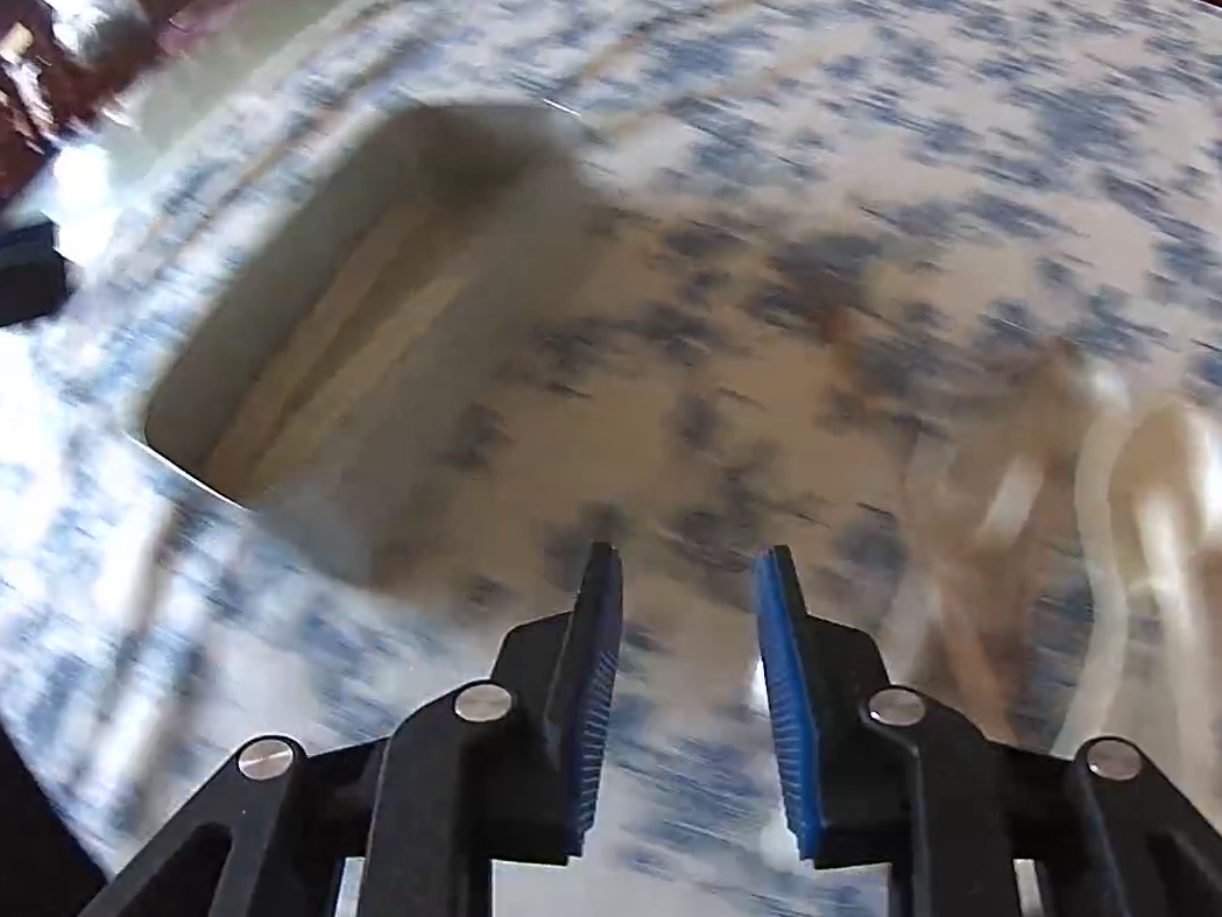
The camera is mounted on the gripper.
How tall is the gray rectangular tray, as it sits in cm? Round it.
about 5 cm
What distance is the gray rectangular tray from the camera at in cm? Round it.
about 34 cm
